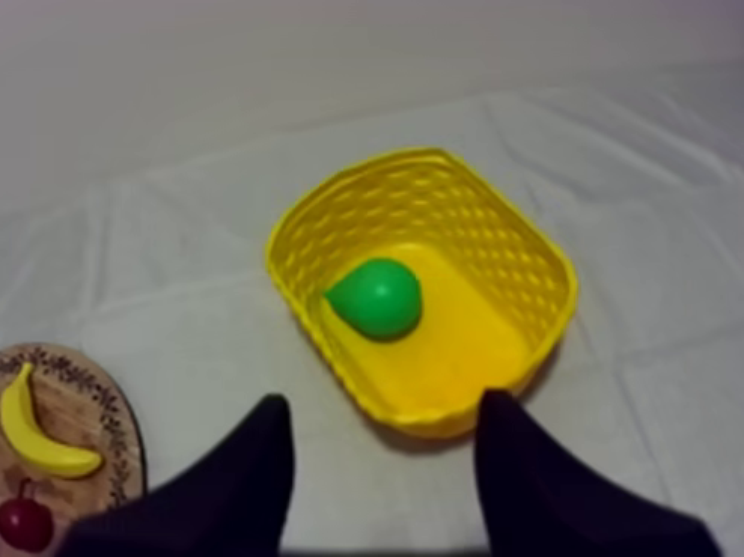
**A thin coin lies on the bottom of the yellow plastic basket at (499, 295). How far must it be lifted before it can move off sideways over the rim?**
0.100 m

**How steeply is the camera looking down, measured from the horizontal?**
56 deg

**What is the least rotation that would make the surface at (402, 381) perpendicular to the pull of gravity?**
1 deg

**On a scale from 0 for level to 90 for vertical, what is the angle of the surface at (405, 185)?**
79 deg

